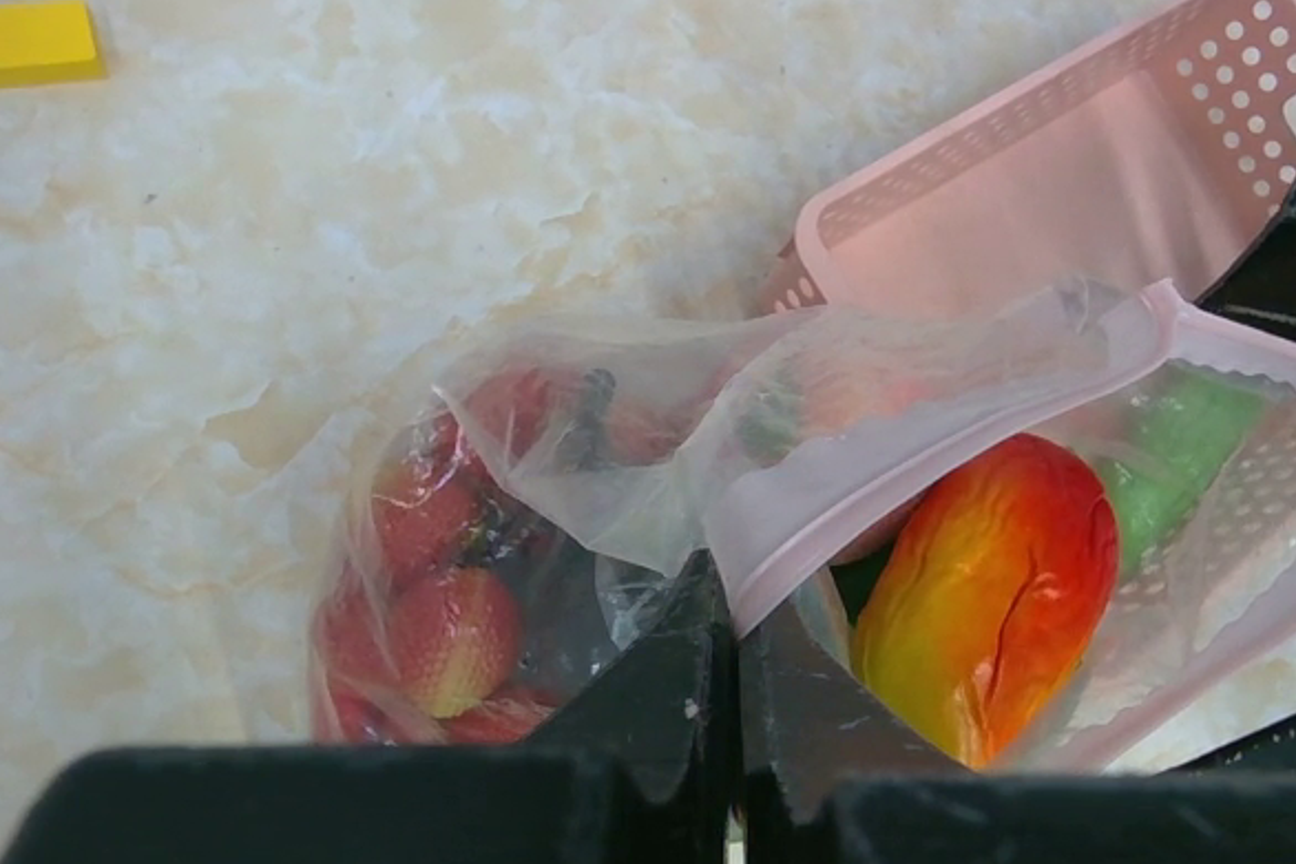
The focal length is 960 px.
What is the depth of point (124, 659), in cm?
32.5
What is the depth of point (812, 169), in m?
0.437
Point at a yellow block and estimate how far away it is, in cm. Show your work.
Location: (3, 45)
Opposite edges: (12, 3), (17, 84)
Size in the image = sqrt((17 - 12)^2 + (84 - 3)^2) = 81 px
True size: about 2.9 cm
Distance = focal length * true size / size in the image = 960 * 2.9 / 81 = 34.4 cm
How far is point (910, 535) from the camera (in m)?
0.238
